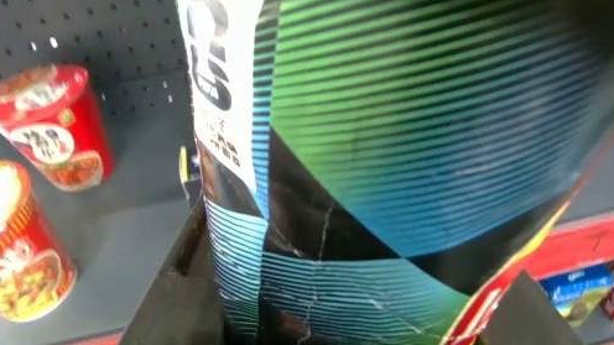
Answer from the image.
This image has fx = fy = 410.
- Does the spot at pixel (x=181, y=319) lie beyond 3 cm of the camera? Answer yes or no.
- yes
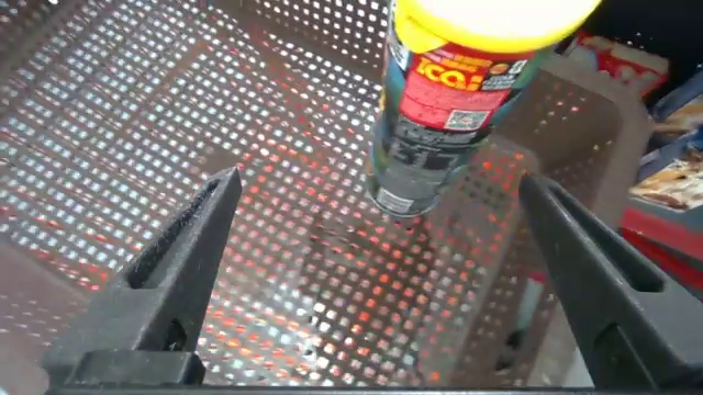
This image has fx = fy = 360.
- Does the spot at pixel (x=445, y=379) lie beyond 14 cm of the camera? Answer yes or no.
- yes
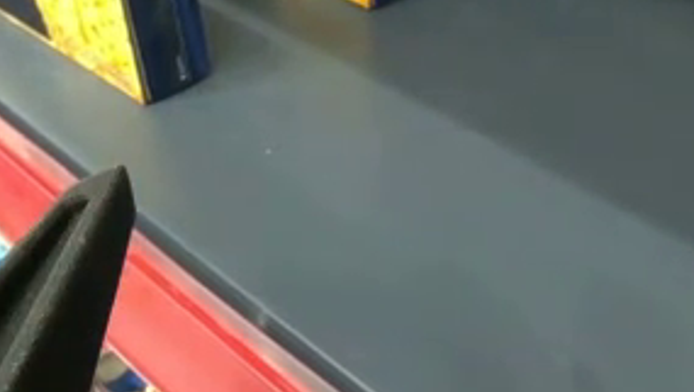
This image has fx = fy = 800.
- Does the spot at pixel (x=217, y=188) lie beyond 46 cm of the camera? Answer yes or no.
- no
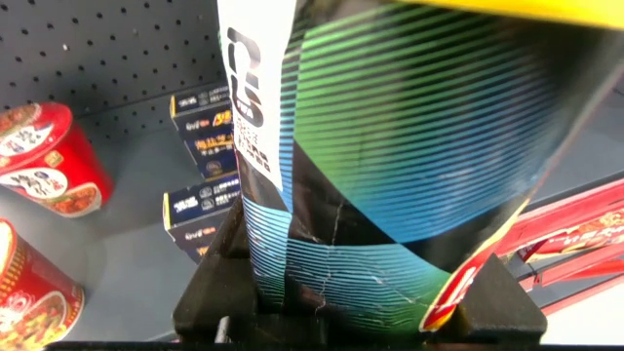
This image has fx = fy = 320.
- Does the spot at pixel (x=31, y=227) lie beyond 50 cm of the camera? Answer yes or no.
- no
